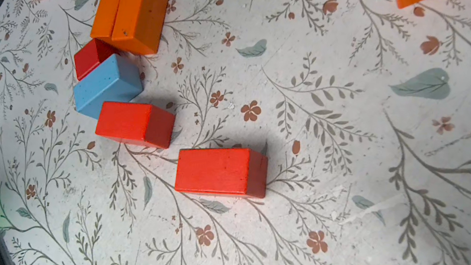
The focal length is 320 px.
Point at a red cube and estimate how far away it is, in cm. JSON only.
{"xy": [96, 52], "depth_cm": 30.1}
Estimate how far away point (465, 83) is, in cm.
19.2
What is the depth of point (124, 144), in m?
0.30
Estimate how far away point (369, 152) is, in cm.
20.8
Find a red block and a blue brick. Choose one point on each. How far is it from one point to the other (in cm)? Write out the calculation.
Red block: at (218, 170), depth ≈ 21.9 cm
Blue brick: at (112, 82), depth ≈ 28.6 cm
Gap in the image plane ≈ 12.5 cm
Depth gap = 28.6 − 21.9 = 6.7 cm
Straight-line distance = √(gap in the image plane² + depth gap²) = √(12.5² + 6.7²) = 14.2 cm
